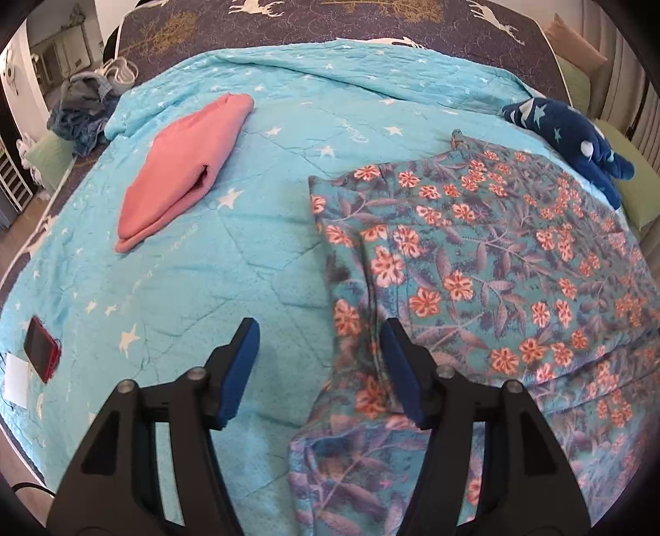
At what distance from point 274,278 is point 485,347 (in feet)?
0.416

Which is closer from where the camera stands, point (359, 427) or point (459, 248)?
point (359, 427)

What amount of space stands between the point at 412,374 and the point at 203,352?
0.363 feet

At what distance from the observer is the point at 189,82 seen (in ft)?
1.839

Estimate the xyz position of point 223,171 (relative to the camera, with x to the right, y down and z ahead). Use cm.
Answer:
(-9.9, -9.2, 23.6)

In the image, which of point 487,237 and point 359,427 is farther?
point 487,237

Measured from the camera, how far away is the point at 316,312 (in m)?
0.135

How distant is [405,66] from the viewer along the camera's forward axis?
48.3cm

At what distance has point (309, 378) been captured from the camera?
114 millimetres

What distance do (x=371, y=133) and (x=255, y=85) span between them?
451mm

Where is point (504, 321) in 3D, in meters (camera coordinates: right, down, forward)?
(0.104, 0.034, 0.113)

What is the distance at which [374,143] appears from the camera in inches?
9.18

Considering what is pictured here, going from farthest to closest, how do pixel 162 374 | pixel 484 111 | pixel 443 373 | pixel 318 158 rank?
1. pixel 484 111
2. pixel 318 158
3. pixel 162 374
4. pixel 443 373

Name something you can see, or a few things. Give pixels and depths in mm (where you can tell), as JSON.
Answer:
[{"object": "folded pink garment", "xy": [181, 169], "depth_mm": 230}, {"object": "red phone", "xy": [40, 350]}, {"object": "white card", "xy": [16, 381]}, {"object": "dark deer-print bedcover", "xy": [330, 18]}, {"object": "turquoise star blanket", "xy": [185, 297], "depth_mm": 153}, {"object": "floral garment", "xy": [474, 264], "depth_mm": 138}]

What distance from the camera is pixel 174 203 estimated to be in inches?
8.80

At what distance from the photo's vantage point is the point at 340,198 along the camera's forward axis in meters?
0.171

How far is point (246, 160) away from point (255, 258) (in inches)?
5.21

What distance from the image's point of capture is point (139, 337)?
5.67 inches
